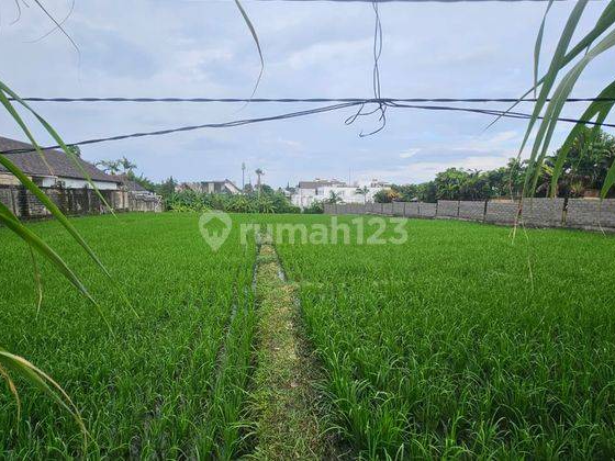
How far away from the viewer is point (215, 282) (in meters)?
4.15

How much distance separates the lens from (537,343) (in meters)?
2.42

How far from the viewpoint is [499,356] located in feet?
6.97

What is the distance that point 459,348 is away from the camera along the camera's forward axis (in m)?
2.29

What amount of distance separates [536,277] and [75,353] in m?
4.83

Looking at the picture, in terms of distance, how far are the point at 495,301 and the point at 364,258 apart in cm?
267

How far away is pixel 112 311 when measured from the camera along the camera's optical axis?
2.97 m

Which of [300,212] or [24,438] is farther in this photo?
[300,212]

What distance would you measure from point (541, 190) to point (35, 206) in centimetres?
2747

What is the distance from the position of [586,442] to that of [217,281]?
3.52 metres

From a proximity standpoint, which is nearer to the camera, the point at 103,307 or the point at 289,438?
the point at 289,438

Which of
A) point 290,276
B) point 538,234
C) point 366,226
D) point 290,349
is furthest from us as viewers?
point 366,226

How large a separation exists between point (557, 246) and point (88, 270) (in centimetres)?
823

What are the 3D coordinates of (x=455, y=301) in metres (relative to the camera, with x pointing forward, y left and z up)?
(3.33, -1.40, -0.67)

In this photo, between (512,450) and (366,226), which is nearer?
(512,450)

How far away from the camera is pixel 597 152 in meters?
18.2

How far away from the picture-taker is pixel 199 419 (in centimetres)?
172

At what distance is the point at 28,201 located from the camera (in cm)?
1131

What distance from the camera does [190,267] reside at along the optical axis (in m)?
4.98

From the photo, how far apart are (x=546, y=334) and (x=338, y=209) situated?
3010 centimetres

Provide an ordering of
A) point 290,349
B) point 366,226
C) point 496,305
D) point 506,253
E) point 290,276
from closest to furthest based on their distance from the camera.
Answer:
point 290,349
point 496,305
point 290,276
point 506,253
point 366,226

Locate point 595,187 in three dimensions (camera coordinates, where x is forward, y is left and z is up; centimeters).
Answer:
(2066, -1685, 253)

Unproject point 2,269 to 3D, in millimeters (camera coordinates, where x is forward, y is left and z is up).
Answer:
(4356, 3846, -492)
